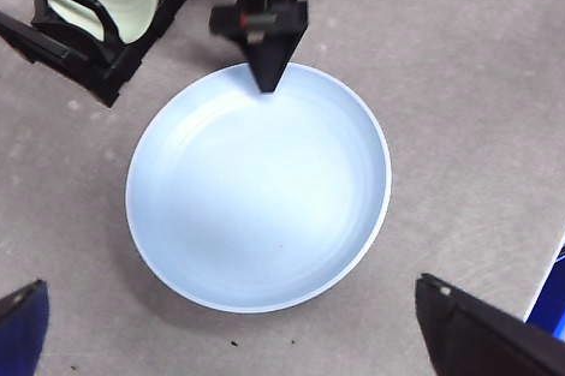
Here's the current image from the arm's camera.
the blue plate at x=257, y=192 separation from fingertips = 28.9 cm
